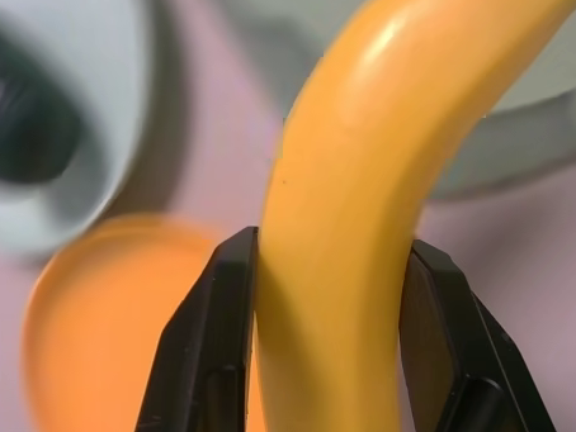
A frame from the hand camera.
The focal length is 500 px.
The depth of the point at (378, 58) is 97 mm.
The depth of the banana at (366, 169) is 99 mm.
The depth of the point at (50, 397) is 269 mm.
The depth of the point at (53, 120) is 223 mm.
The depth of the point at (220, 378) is 78 mm.
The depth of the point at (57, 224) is 249 mm.
